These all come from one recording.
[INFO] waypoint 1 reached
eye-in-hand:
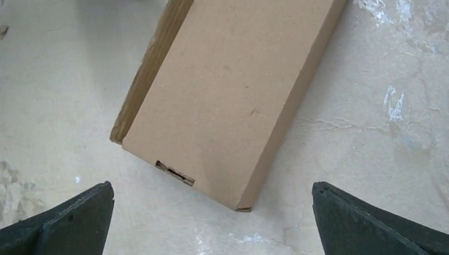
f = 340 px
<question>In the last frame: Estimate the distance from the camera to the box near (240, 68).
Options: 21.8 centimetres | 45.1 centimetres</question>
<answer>21.8 centimetres</answer>
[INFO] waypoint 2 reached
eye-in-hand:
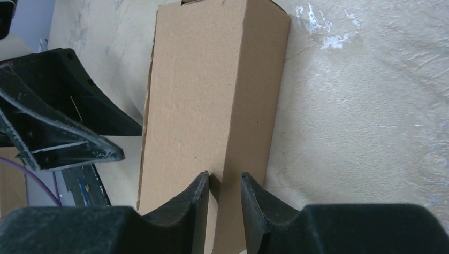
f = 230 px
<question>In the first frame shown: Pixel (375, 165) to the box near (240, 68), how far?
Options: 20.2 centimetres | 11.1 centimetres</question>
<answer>11.1 centimetres</answer>
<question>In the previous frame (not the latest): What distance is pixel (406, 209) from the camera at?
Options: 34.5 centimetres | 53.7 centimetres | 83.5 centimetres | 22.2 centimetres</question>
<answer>22.2 centimetres</answer>
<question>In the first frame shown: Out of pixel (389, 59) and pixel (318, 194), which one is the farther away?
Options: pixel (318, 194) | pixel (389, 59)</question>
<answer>pixel (389, 59)</answer>
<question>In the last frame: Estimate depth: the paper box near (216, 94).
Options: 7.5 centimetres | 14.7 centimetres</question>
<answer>14.7 centimetres</answer>
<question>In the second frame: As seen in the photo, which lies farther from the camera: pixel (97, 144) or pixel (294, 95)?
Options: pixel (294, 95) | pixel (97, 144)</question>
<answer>pixel (97, 144)</answer>
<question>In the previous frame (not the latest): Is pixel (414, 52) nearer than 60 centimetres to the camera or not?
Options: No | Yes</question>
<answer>Yes</answer>
